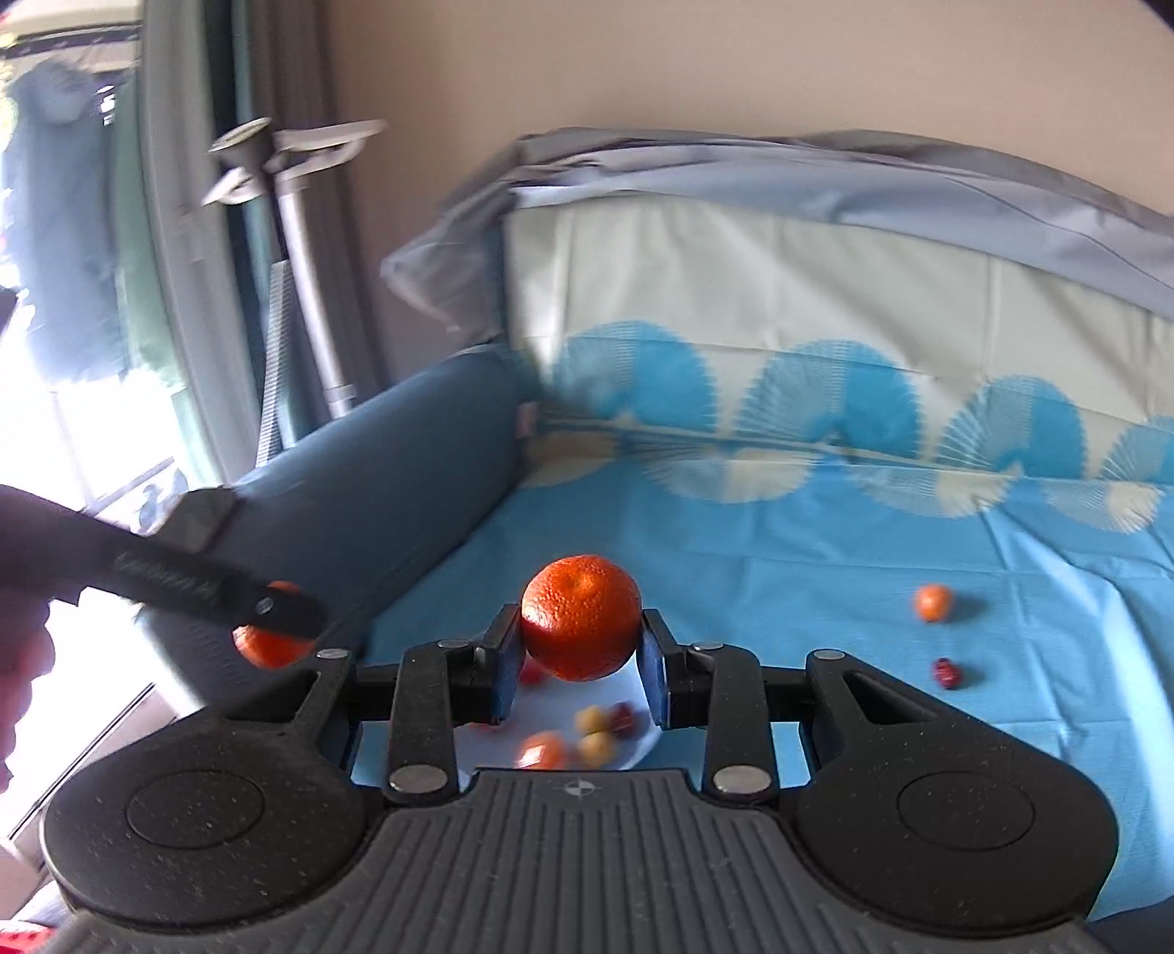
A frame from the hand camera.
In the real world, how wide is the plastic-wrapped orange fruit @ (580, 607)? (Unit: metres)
I'd estimate 0.027 metres.

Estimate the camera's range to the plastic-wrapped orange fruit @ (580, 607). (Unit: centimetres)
Maybe 12.1 centimetres.

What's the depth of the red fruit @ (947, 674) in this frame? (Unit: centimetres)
Approximately 37.1 centimetres.

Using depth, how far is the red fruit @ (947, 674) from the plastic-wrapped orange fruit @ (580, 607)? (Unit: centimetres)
approx 41.7 centimetres

